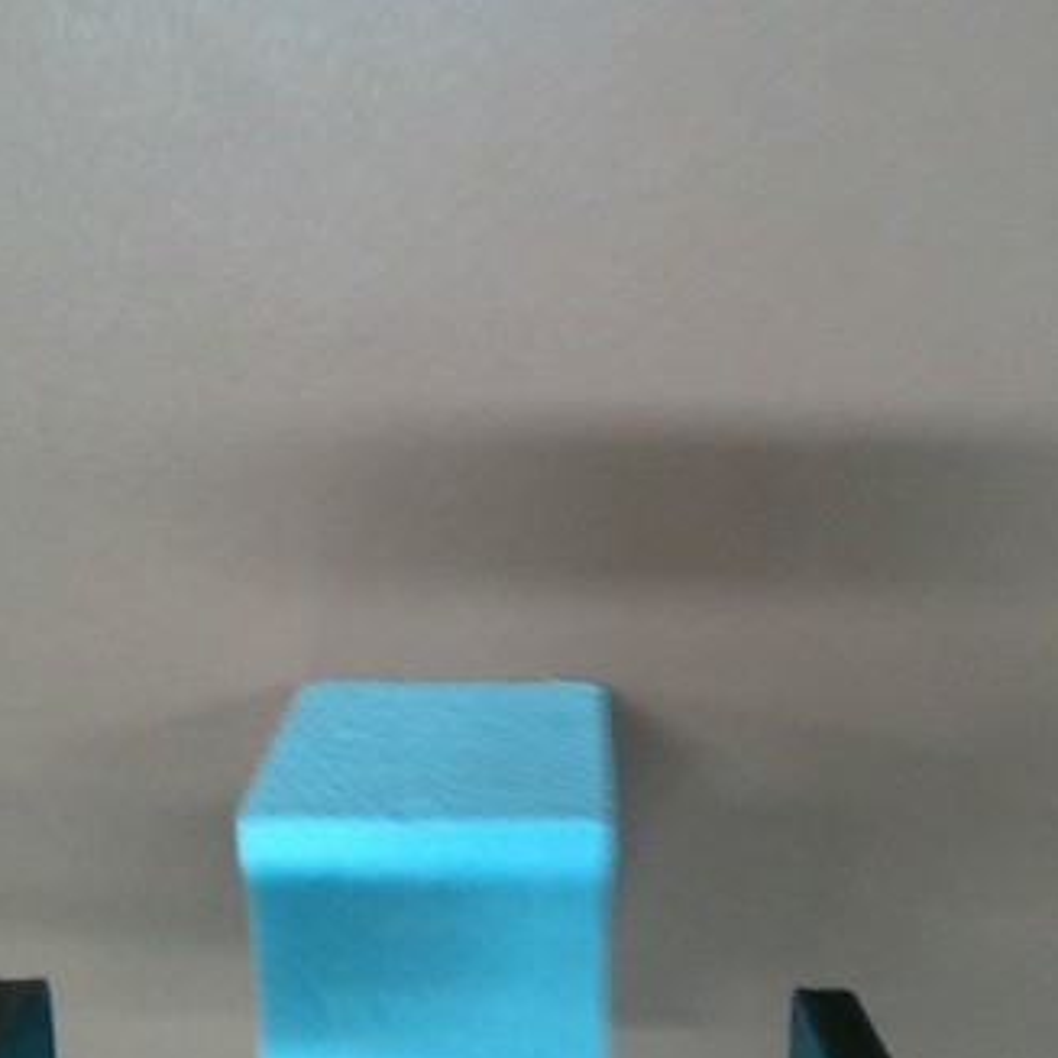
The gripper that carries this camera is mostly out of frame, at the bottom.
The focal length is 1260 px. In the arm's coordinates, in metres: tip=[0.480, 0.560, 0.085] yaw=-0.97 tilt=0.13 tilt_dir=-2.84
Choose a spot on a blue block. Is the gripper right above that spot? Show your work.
Blue block: pixel (425, 829)
Where the gripper would land: (453, 888)
Offset right in the image ≈ -0.005 m
Offset up in the image ≈ 0.009 m
Image right, in the arm's axes = (cos(yaw), sin(yaw)) = (cos(-0.97), sin(-0.97)) = (0.565, -0.825)
Image up, in the arm's axes = (-sin(yaw), cos(yaw)) = (0.825, 0.565)
Move = offset right · image right + offset up · image up = -0.005 · (0.565, -0.825) + 0.009 · (0.825, 0.565) = (0.005, 0.009) m
Target = tip + move = (0.480, 0.560) + (0.005, 0.009) = (0.485, 0.569) m
Length of the move = √(0.005² + 0.009²) = 0.010 m
Lined up (within 0.02 m)? 0.010 < 0.02, so yes
